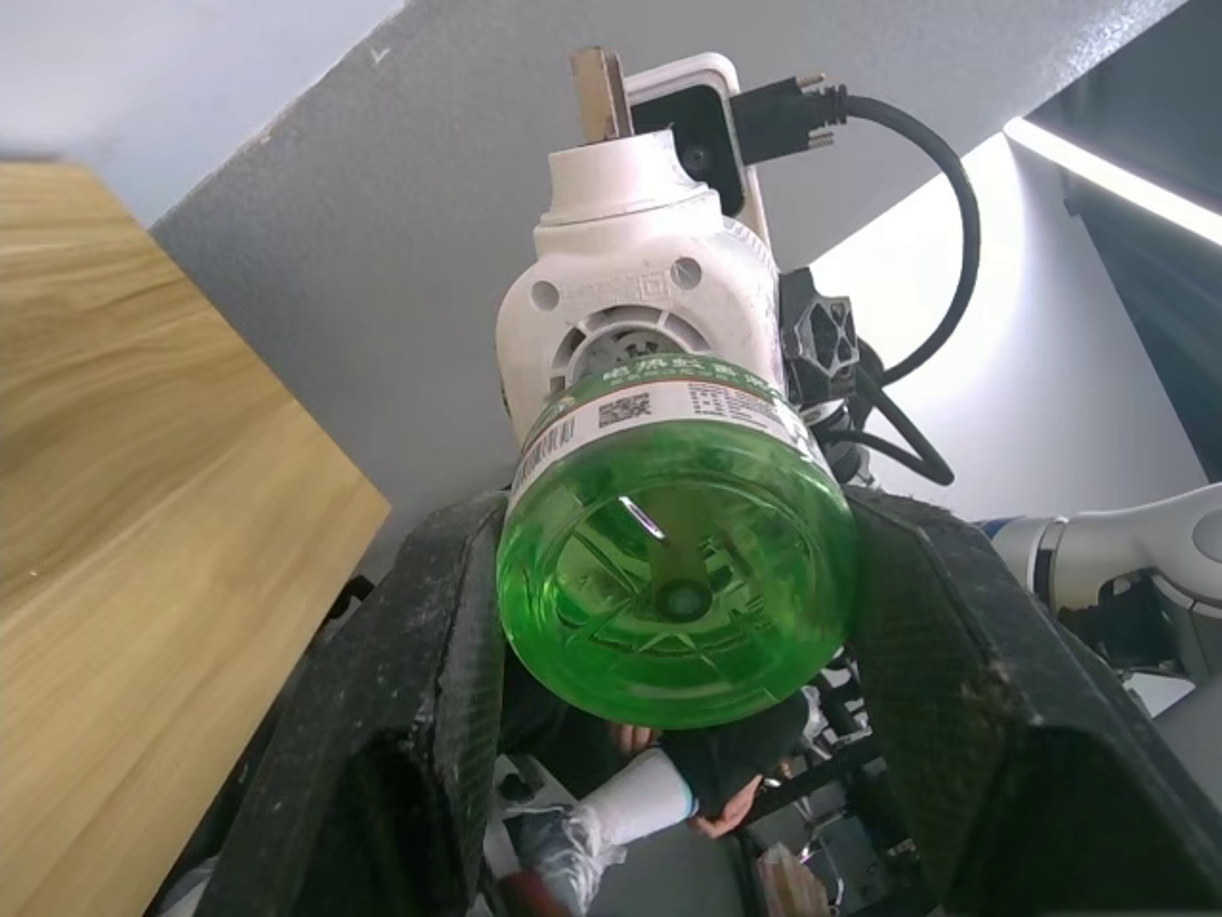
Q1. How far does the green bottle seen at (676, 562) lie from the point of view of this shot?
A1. 9.0 cm

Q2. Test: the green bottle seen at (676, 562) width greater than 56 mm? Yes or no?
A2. no

